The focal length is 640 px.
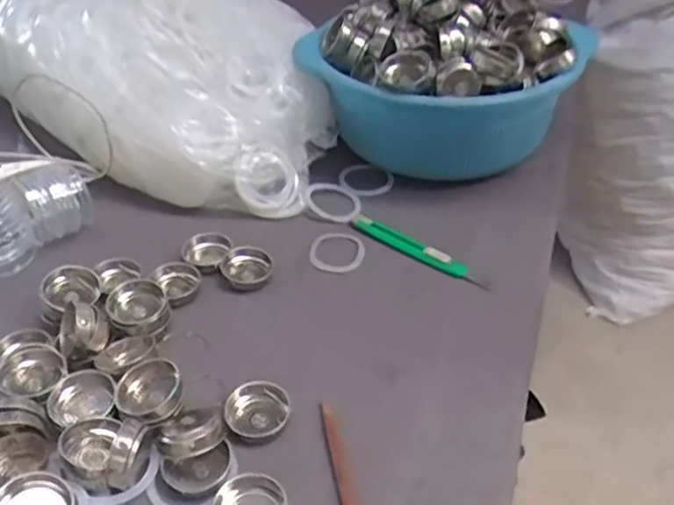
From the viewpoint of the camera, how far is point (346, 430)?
17.45 inches

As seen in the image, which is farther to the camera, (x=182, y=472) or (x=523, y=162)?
(x=523, y=162)

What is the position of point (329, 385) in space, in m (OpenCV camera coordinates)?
(-0.006, 0.098, 0.471)

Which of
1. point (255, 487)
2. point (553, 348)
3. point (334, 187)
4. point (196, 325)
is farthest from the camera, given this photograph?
point (553, 348)

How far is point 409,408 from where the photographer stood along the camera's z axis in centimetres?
45.7

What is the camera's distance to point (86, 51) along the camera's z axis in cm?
64.6

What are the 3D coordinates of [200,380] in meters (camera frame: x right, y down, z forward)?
(-0.104, 0.098, 0.485)

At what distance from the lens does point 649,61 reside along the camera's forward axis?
1120 mm

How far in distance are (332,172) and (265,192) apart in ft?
0.33

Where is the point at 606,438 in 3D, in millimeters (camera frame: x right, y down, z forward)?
(507, 350, 1196)

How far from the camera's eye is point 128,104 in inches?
24.23

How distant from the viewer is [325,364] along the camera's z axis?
1.596ft

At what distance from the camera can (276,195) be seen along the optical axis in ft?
2.06

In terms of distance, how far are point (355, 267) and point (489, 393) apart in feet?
0.55

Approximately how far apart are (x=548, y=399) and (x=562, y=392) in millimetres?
33

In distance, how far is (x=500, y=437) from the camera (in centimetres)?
43.2

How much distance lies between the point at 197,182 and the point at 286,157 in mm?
94

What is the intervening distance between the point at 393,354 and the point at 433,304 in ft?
0.21

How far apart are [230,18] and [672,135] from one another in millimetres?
971

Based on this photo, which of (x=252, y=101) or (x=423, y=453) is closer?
(x=423, y=453)

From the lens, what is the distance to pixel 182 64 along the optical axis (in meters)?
0.62

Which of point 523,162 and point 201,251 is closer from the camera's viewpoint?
point 201,251

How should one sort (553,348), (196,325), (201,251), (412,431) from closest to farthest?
(412,431) < (196,325) < (201,251) < (553,348)
